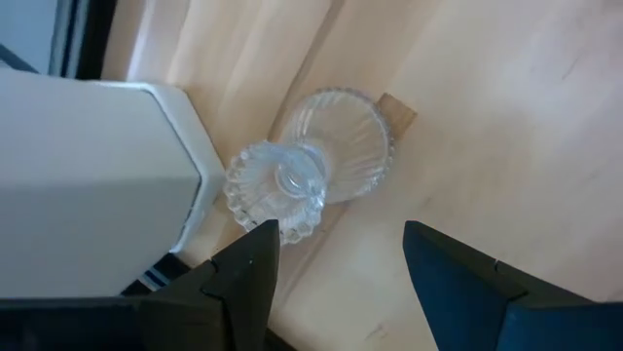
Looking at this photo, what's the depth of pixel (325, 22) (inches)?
7.4in

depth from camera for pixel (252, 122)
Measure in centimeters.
22.3cm

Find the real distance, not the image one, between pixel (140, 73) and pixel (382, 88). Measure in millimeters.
180mm

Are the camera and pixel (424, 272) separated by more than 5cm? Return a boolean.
true

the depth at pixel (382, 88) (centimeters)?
19.1cm

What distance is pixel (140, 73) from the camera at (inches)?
9.3in

